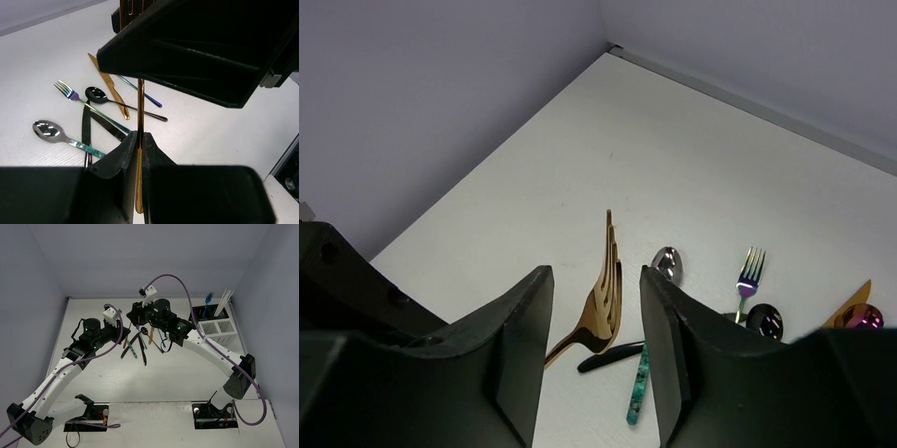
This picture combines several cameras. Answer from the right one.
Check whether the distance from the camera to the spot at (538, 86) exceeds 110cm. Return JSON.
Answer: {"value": false}
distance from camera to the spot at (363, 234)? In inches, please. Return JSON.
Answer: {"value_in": 24.3}
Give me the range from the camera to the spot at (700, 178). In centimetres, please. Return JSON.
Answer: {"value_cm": 54.0}
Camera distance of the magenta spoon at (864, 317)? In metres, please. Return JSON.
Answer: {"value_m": 0.382}
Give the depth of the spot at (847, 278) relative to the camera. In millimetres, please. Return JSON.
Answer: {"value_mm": 427}
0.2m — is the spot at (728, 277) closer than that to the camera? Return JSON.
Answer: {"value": false}
